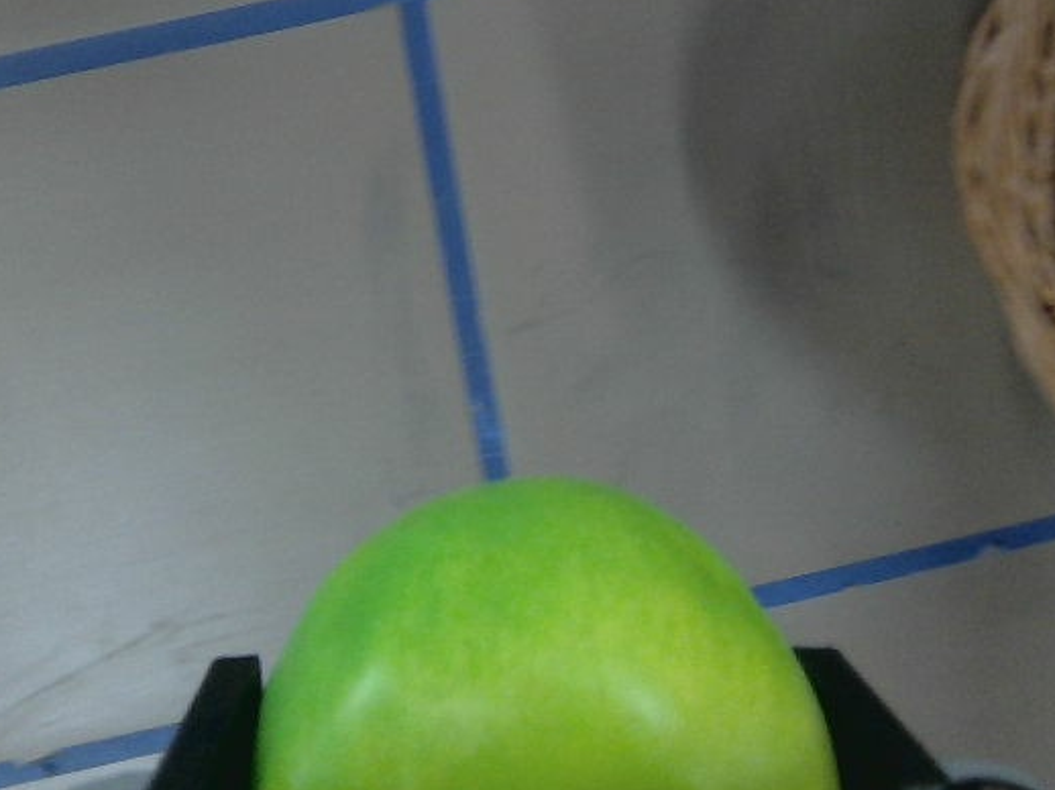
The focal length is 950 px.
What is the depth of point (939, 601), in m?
0.36
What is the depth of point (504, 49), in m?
0.31
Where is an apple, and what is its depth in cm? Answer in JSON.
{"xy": [534, 656], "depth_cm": 12.5}
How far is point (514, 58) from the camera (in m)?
0.31
